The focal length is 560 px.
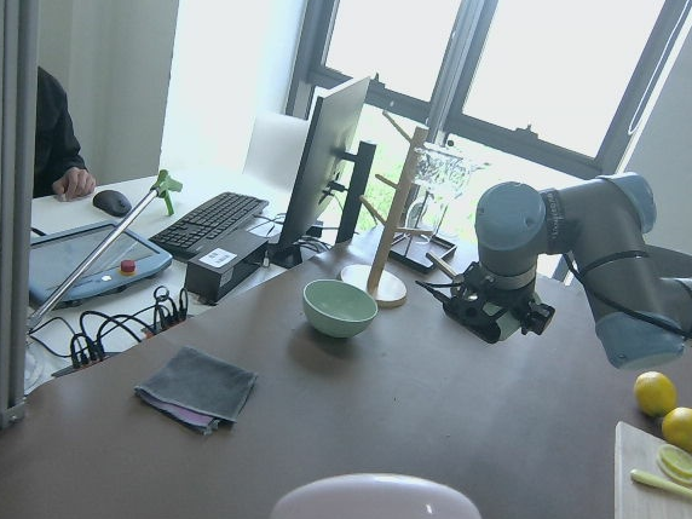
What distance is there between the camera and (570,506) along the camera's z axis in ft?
2.545

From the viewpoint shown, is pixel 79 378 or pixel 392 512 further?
pixel 79 378

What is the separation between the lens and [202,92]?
7.595 feet

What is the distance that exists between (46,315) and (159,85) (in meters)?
1.397

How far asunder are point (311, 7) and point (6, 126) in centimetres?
258.8

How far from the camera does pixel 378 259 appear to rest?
3.604 ft

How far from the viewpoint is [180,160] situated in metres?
2.357

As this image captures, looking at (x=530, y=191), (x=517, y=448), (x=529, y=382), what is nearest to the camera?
(x=530, y=191)

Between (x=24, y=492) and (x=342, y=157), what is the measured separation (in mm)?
992

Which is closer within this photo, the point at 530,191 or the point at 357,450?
the point at 530,191

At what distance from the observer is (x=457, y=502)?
16.1 cm

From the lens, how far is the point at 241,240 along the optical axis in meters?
1.342

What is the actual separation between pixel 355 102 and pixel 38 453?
95.3cm

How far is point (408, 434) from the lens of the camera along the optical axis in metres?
0.823

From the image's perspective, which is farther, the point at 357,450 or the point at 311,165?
the point at 311,165

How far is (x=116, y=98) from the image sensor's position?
2.199 metres

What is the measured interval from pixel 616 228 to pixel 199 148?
6.844 feet

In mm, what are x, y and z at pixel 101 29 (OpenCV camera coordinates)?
(-936, -879, 2121)

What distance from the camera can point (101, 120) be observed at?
2.258 metres

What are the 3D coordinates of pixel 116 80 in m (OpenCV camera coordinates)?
(-0.895, -0.700, 2.174)

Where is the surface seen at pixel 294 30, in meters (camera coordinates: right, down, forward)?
(-0.256, -1.140, 2.792)

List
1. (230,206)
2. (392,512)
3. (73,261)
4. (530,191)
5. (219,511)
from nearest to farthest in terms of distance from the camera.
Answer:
(392,512)
(219,511)
(530,191)
(73,261)
(230,206)

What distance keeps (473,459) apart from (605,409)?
367mm
